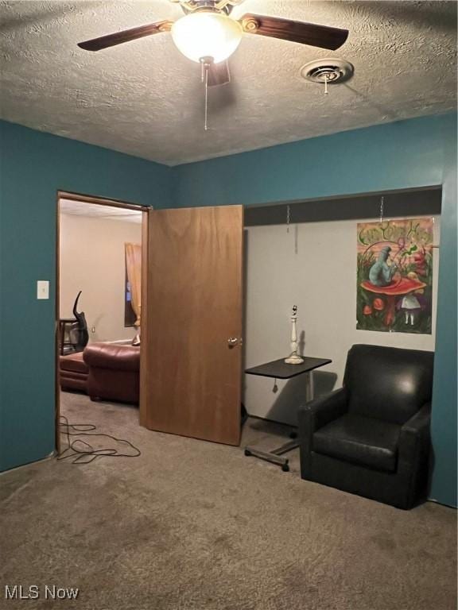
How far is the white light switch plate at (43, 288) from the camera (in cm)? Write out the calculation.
Edges: (43, 280), (43, 299)
True size ≈ 14.4 cm
Size in the image = 299 - 280 = 19 px
Focal length ≈ 470 px
Depth = focal length × true size / size in the image = 470 × 14.4 / 19 = 356.2 cm
